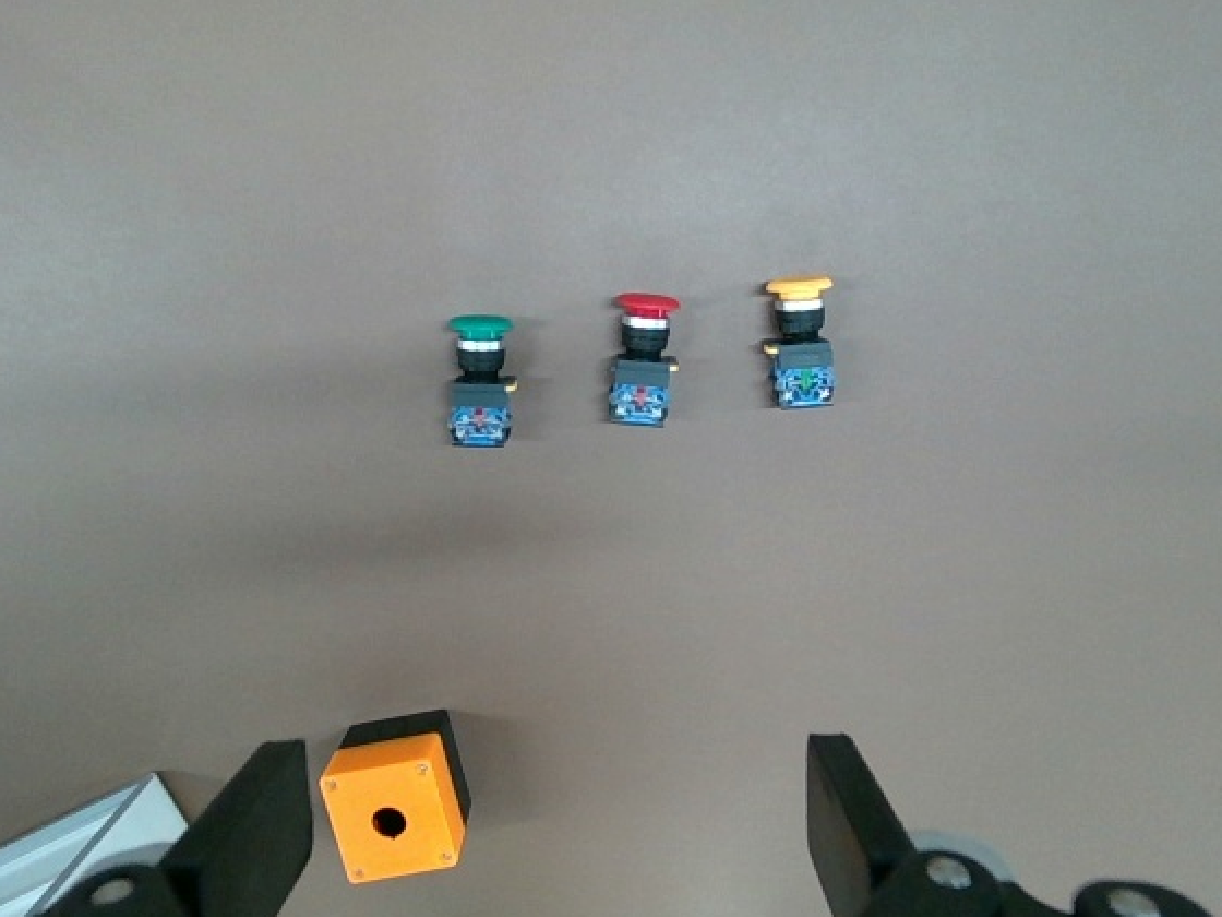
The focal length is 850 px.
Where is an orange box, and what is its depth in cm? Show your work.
Position in the image: (393, 784)
Edge pixels: (378, 720), (412, 871)
Apparent size = √((412 - 378)² + (871 - 720)²) = 155 px
Real size ≈ 9.8 cm
Distance from the camera = focal length · real size / apparent size = 850 · 9.8 / 155 = 53.7 cm
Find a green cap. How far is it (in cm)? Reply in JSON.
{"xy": [474, 326], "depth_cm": 49.7}
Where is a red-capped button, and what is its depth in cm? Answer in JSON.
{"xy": [640, 304], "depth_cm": 49.8}
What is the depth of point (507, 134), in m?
0.502
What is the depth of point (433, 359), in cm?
53.1
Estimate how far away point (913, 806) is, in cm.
60.0
